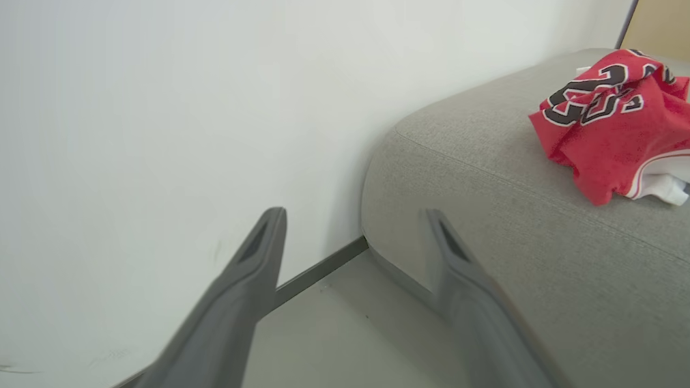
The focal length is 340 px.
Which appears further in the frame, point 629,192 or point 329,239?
point 329,239

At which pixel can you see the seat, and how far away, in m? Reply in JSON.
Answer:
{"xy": [536, 240], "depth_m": 0.376}

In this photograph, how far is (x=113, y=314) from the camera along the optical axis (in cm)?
43.9

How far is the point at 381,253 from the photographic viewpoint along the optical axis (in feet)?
1.981

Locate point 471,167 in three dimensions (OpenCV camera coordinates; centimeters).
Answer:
(16.5, -3.5, 43.0)

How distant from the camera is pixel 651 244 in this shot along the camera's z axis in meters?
0.310

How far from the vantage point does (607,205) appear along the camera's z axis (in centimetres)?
34.0

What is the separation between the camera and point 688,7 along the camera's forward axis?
3.470 ft

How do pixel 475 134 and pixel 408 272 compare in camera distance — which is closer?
pixel 475 134

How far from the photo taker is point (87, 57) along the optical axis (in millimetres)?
298

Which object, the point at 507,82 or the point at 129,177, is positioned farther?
the point at 507,82

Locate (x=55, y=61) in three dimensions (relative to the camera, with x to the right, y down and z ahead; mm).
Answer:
(-255, -116, 285)

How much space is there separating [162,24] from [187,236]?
0.860ft

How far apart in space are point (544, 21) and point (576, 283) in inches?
30.41

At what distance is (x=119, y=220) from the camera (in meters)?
0.388

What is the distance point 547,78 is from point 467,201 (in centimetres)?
39.4

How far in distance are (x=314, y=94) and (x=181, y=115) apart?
0.591 ft

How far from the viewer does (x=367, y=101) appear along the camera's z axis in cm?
55.0
